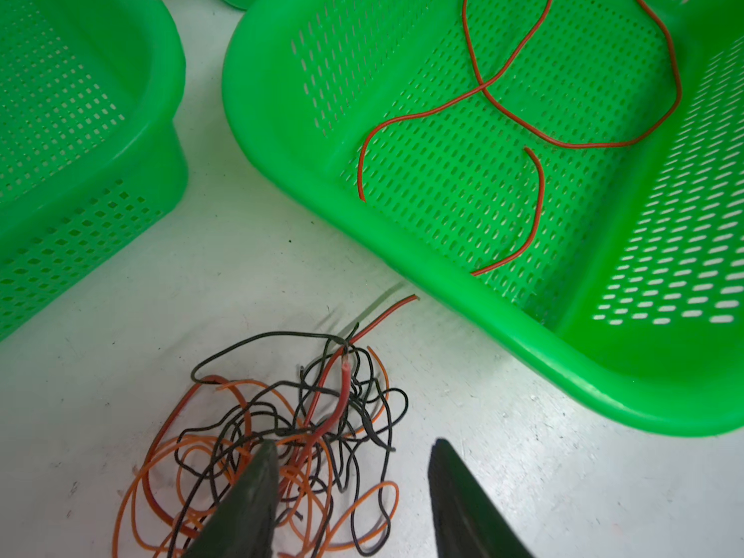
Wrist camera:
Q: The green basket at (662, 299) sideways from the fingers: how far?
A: right: 16.1 cm
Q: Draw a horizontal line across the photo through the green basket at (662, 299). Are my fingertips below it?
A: yes
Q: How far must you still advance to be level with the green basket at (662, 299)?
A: approximately 8.4 cm
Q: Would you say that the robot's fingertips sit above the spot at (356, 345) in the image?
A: no
